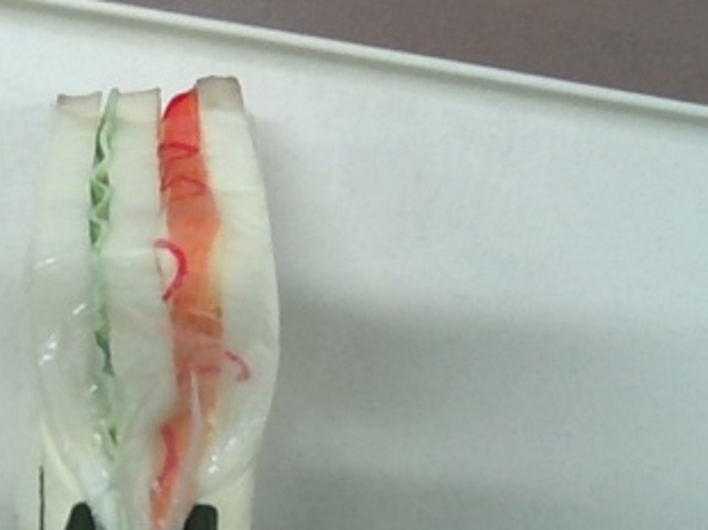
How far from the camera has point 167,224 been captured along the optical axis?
17.3cm

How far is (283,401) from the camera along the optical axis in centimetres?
27.4

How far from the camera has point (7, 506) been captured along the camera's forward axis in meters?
0.261

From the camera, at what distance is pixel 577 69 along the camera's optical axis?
10.97 inches

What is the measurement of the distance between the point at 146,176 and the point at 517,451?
0.164 meters

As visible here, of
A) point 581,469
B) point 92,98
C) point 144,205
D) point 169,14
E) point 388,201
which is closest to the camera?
point 144,205

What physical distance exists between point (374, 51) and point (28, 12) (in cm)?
10.1

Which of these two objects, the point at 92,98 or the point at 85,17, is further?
the point at 85,17

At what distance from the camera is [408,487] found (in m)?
0.286

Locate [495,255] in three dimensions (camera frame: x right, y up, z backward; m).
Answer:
(0.042, 0.003, -0.281)

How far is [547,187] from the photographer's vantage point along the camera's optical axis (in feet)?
0.923

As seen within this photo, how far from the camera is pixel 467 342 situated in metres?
0.283

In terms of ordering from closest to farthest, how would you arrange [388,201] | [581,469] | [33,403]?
[33,403] → [388,201] → [581,469]

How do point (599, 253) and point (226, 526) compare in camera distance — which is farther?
point (599, 253)

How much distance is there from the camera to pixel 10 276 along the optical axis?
252 millimetres

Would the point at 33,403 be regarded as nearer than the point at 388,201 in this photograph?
Yes

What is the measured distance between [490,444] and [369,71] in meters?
0.123

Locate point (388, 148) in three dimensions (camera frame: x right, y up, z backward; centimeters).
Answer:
(0.9, 3.5, -27.0)

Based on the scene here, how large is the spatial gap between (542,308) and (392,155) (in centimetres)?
6.7

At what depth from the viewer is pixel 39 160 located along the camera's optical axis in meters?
0.250

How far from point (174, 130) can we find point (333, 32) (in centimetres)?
8.7

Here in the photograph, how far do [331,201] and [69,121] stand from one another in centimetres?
9.3

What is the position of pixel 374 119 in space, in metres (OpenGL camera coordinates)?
(0.005, 0.043, -0.268)
